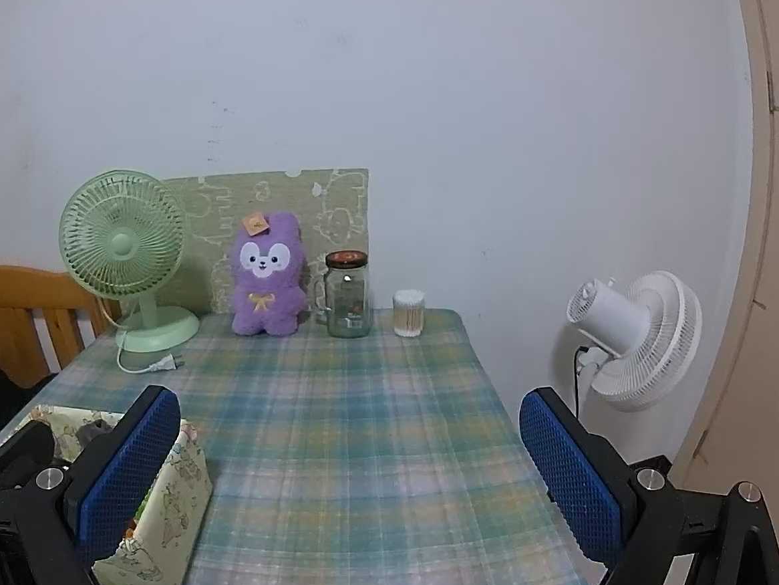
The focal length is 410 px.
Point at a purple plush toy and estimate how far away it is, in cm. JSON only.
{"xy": [268, 261], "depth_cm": 71.9}
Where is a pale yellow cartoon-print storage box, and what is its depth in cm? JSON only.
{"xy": [149, 562], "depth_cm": 21.6}
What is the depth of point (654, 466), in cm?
103.3
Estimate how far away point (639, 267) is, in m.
0.810
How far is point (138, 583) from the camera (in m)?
0.222
